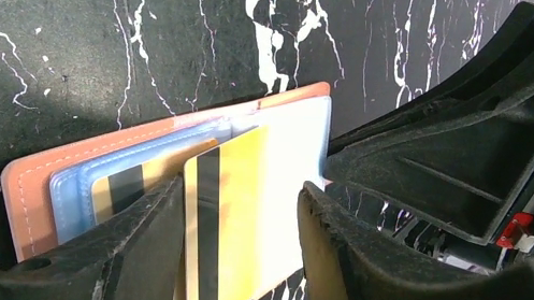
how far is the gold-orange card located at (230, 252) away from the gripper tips Roughly 41mm
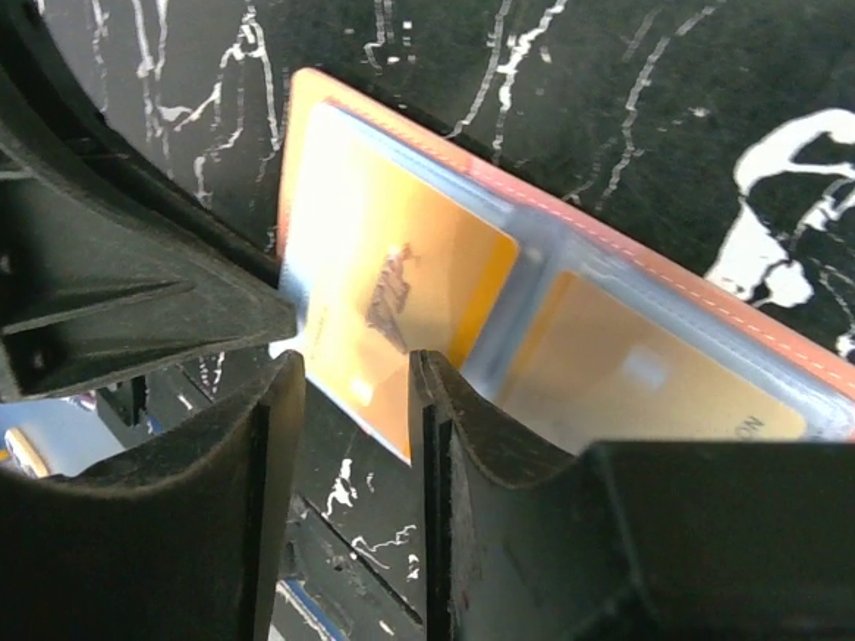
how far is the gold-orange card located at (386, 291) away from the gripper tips Roughly 22mm
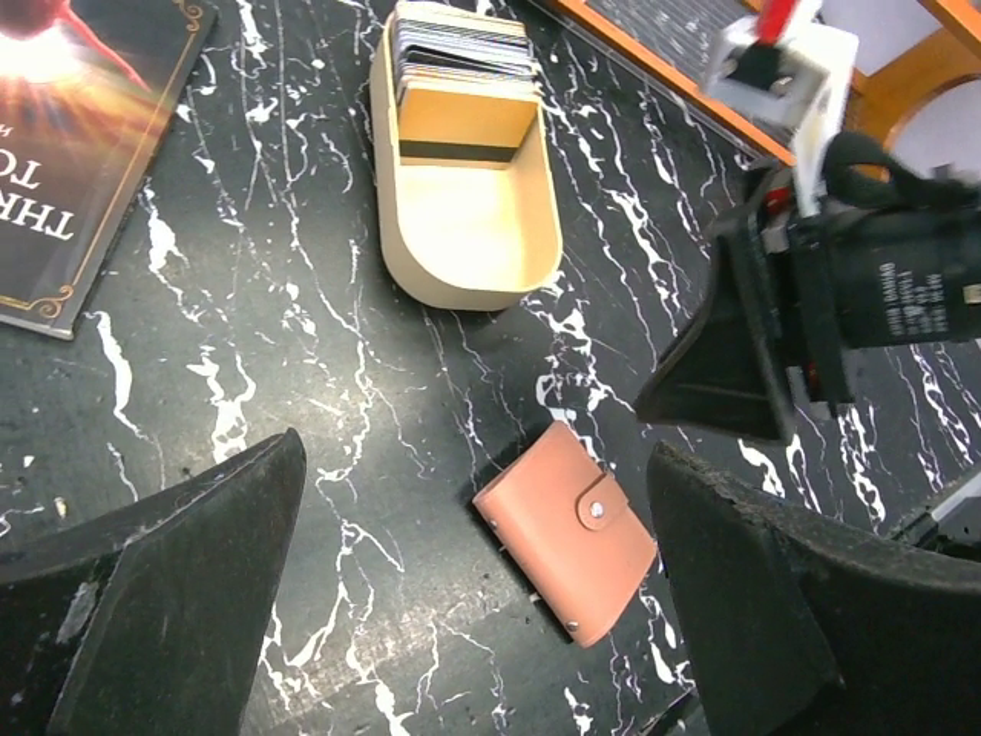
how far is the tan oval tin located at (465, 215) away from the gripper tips Roughly 260mm
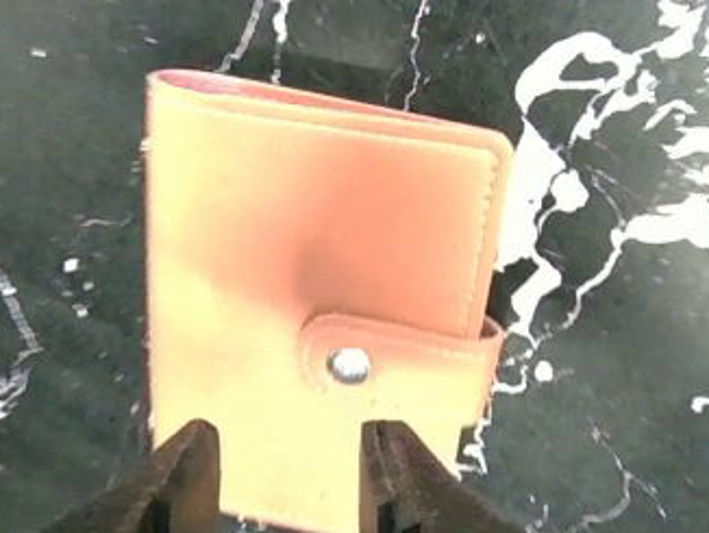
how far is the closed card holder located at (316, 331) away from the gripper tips Roughly 38mm
